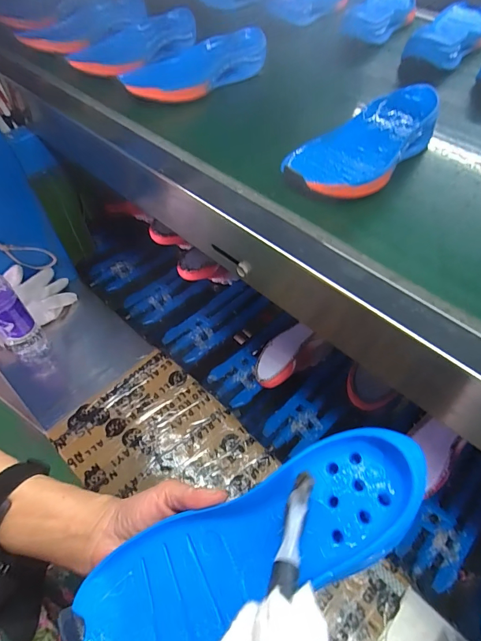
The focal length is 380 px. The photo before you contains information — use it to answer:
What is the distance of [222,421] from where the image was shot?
654 mm

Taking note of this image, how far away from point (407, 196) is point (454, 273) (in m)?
0.116

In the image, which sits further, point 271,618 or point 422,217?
point 422,217

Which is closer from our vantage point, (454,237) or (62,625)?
(62,625)

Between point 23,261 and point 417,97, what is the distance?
719 mm

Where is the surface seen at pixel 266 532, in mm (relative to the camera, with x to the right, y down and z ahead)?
(17, 141, 248)

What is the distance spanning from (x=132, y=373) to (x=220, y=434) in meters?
0.208

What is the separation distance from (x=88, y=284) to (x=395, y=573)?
31.89 inches

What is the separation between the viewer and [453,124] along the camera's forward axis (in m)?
0.507

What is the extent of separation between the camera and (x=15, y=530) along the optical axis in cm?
29.8

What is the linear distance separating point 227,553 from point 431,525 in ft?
1.550

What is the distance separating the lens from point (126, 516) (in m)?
0.288

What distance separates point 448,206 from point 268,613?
40.0cm

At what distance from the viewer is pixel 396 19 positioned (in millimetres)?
664

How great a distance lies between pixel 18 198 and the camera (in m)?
0.747

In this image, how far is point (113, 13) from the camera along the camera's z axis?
0.699 metres

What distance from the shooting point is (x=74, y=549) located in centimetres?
29.2

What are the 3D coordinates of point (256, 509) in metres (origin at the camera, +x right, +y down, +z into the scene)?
(0.011, 0.129, 0.255)

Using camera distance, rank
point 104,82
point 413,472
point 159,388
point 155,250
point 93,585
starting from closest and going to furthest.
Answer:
point 413,472
point 93,585
point 104,82
point 159,388
point 155,250

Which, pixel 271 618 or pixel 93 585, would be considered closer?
pixel 271 618

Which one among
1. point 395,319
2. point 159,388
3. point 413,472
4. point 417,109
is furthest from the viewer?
point 159,388

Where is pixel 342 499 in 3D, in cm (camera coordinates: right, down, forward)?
(6.7, 11.8, 24.4)

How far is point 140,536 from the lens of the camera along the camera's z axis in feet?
0.873
